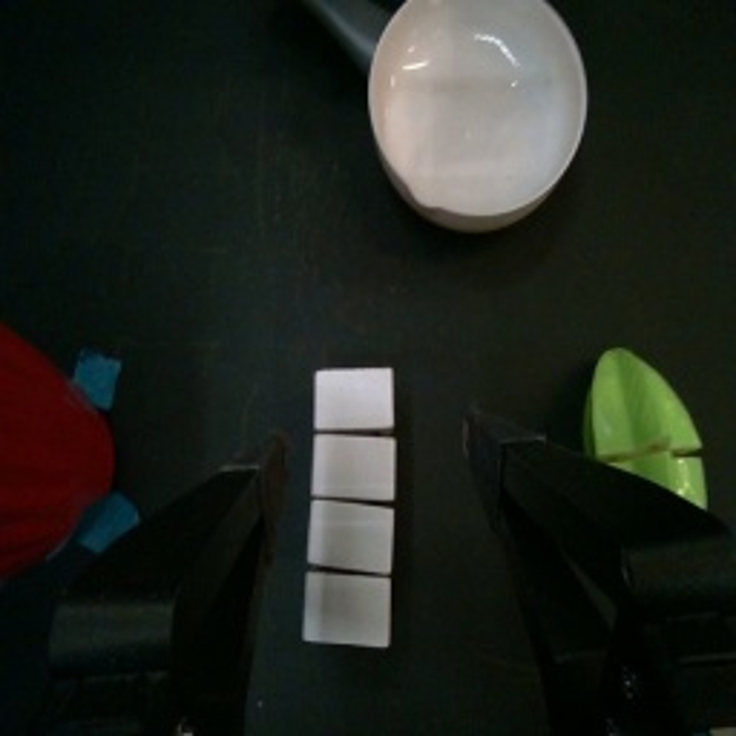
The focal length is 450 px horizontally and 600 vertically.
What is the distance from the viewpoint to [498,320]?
24.5cm

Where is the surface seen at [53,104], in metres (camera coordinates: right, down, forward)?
(-0.189, -0.120, 0.267)

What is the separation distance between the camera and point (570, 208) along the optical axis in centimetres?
25.6

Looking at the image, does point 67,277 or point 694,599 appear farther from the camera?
point 67,277

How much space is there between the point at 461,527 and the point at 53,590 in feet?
0.669

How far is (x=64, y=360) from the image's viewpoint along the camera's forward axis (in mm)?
241

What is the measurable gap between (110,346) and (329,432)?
5.07 inches

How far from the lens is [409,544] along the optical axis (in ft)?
0.738

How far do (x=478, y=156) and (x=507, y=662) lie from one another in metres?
0.201

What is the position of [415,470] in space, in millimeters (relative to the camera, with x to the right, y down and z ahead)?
(23, 38, 231)

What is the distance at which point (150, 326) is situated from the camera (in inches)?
9.60

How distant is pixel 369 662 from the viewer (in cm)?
21.5

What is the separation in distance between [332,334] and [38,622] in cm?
17.9

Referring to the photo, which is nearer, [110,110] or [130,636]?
[130,636]

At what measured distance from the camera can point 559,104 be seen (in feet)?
0.796

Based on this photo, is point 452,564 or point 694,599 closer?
point 694,599

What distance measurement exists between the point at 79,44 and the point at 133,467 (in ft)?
0.659

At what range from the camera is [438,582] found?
0.728 feet

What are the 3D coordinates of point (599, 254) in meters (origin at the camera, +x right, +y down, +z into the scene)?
(0.129, -0.049, 0.251)

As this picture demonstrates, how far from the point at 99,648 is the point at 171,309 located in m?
0.198

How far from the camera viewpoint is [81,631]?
6.8 centimetres
